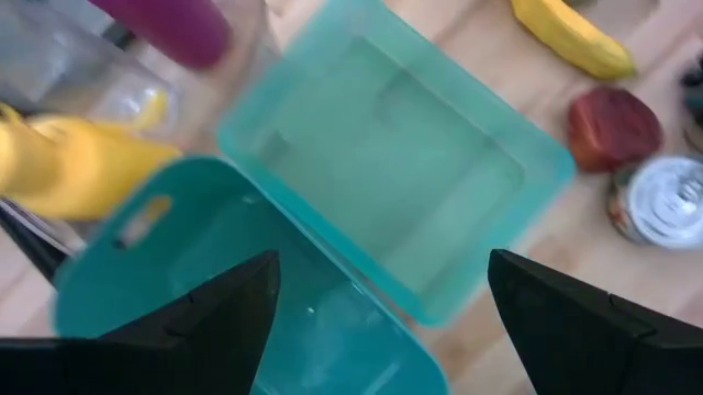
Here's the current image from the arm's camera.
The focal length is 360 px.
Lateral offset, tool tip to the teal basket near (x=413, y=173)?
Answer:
About 48 mm right.
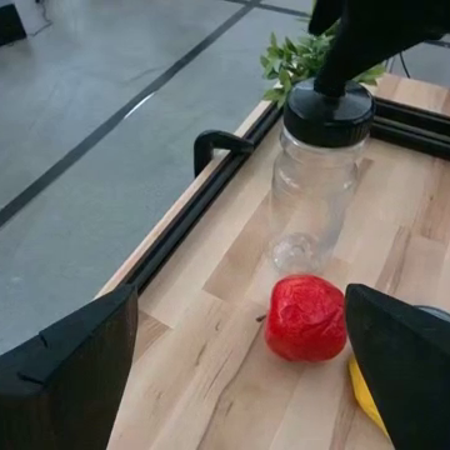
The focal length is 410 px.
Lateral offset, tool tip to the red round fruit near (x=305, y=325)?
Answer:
About 71 mm right.
